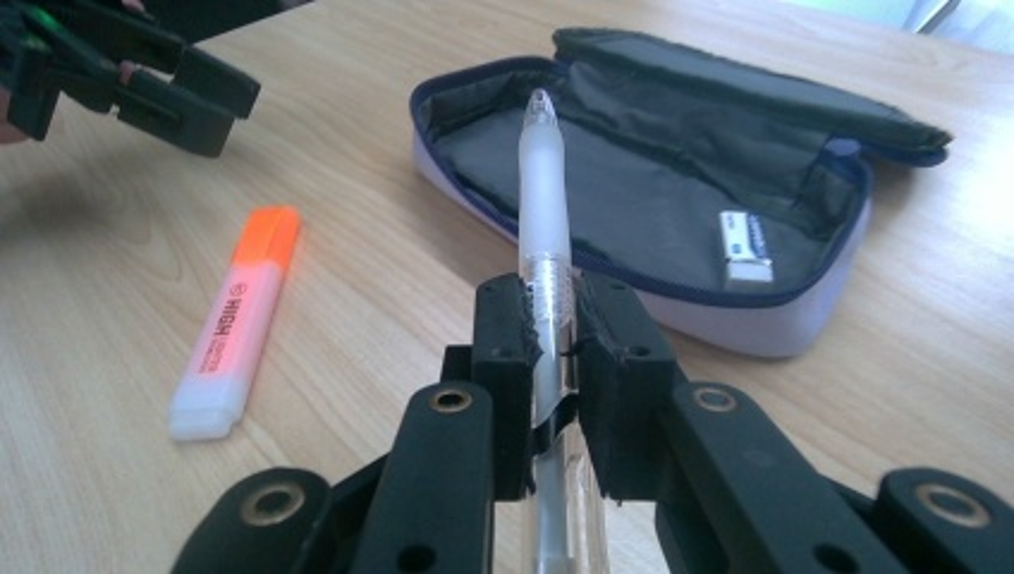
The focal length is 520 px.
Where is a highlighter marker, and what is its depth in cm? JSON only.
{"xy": [230, 324], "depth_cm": 21.1}
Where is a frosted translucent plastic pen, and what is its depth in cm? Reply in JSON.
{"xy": [544, 228], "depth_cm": 10.0}
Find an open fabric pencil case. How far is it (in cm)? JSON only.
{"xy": [670, 202], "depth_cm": 26.0}
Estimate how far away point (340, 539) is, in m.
0.06
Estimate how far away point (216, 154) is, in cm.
24.4
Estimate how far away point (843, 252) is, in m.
0.20
